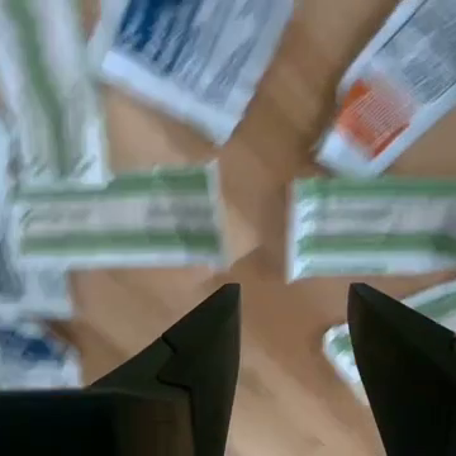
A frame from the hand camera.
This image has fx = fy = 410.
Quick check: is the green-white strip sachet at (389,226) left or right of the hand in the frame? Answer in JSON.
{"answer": "right"}
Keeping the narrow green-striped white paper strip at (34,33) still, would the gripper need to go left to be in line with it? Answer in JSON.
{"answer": true}
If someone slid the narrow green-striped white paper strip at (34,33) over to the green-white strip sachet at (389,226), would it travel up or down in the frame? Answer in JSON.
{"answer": "down"}
